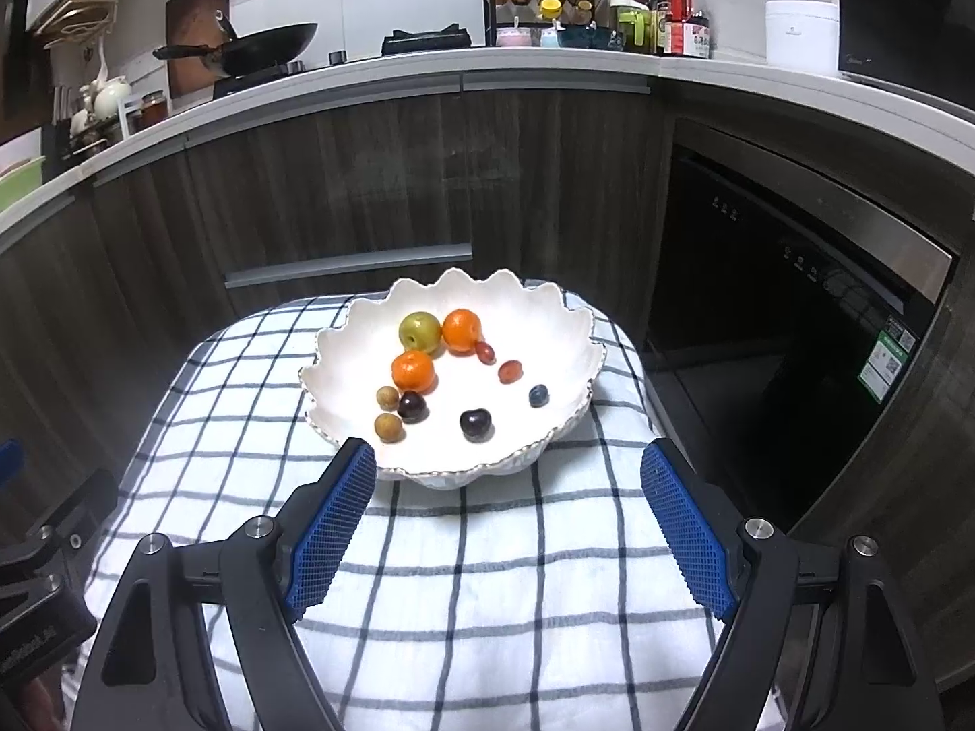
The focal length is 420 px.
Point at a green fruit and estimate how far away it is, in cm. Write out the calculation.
Location: (418, 333)
Opposite edges: (399, 328), (441, 335)
Size in pixels = sqrt((441 - 399)^2 + (335 - 328)^2) = 43 px
True size ≈ 4.6 cm
Depth = focal length * true size / size in pixels = 420 * 4.6 / 43 = 44.9 cm
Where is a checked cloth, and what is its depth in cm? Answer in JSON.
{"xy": [527, 604], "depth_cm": 23.7}
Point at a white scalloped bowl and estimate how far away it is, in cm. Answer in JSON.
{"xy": [530, 327], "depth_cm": 45.5}
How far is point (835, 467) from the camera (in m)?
0.37
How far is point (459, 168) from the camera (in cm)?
73.1
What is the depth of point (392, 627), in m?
0.22
